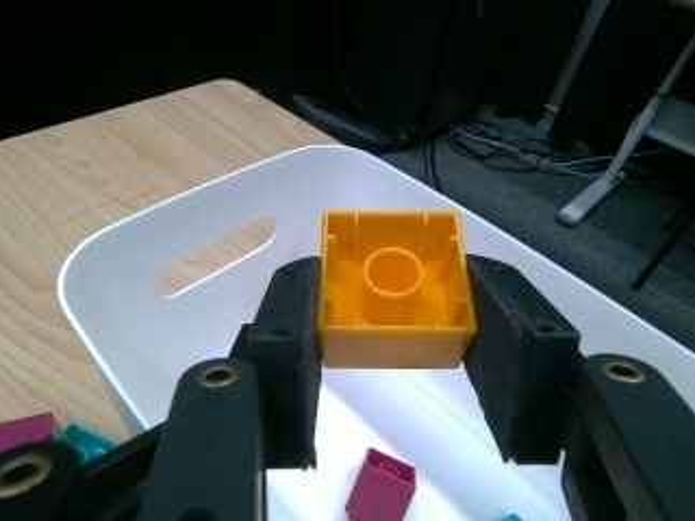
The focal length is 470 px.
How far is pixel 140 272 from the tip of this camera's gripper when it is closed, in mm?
162

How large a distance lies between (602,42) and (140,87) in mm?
1627

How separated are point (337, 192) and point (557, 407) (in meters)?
0.236

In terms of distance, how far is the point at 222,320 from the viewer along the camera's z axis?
0.992 feet

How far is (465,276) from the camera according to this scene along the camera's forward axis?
0.095 m

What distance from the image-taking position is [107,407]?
302 millimetres

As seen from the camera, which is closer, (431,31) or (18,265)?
(18,265)

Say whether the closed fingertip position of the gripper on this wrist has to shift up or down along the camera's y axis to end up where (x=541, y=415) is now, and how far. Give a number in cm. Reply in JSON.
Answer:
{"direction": "down", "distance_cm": 1.8}

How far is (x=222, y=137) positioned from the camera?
0.540 meters

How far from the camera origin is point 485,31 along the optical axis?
1651 mm

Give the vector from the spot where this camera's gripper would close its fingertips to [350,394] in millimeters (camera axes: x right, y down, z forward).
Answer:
(-8, 86, 215)

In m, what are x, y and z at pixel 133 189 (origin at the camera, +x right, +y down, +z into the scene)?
(-0.204, -0.068, 0.453)

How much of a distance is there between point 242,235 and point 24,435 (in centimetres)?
22.8

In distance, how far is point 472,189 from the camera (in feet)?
5.789

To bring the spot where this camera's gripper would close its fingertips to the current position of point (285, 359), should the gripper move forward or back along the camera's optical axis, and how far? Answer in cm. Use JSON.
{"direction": "back", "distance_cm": 4.1}

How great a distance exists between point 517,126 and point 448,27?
0.905 meters

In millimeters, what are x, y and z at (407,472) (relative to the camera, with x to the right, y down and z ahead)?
(34, 122, 270)

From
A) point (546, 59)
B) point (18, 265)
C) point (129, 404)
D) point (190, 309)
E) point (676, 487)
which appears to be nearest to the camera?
point (676, 487)

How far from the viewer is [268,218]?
1.492ft

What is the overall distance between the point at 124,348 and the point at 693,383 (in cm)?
26.8

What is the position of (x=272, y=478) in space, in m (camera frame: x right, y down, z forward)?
(-0.044, 0.129, 0.280)

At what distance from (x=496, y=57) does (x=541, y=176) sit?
20.33 inches

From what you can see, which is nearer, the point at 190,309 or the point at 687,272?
the point at 190,309

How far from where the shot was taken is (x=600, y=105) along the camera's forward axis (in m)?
1.904

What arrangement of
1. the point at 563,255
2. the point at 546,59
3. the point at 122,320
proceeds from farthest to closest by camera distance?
the point at 546,59 > the point at 563,255 > the point at 122,320

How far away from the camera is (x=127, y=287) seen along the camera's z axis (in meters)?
0.228
